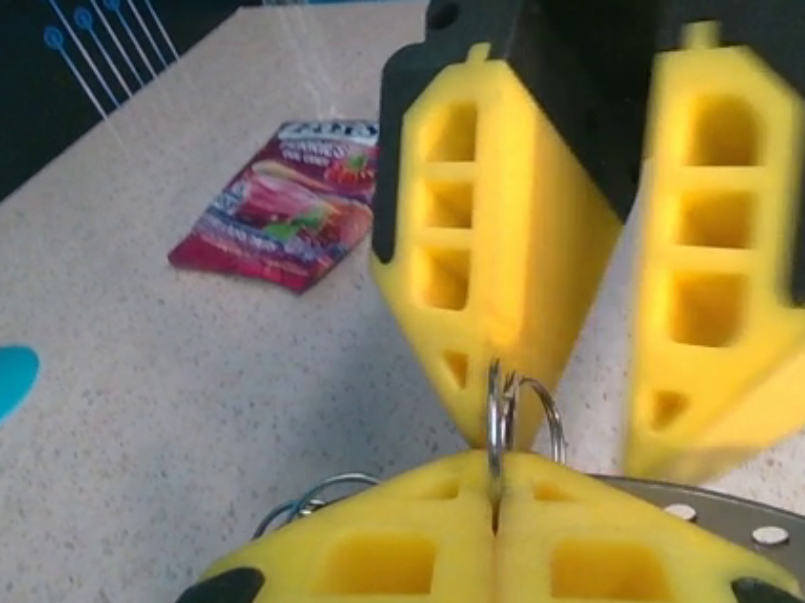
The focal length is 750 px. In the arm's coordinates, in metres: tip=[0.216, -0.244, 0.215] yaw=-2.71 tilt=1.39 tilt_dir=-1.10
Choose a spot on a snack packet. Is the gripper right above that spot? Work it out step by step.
Snack packet: pixel (292, 214)
Going straight down, the gripper lands: below the image
Offset right in the image ≈ -0.171 m
Offset up in the image ≈ 0.321 m
Image right, in the arm's axes = (cos(yaw), sin(yaw)) = (cos(-2.71), sin(-2.71)) = (-0.908, -0.418)
Image up, in the arm's axes = (-sin(yaw), cos(yaw)) = (0.418, -0.908)
Move = offset right × image right + offset up × image up = -0.171 × (-0.908, -0.418) + 0.321 × (0.418, -0.908) = (0.289, -0.220) m
Goal = tip + move = (0.216, -0.244) + (0.289, -0.220) = (0.505, -0.464) m
Distance to move = √(0.289² + (-0.220)²) = 0.363 m
Lined up (within 0.02 m)? 0.363 ≥ 0.02, so no
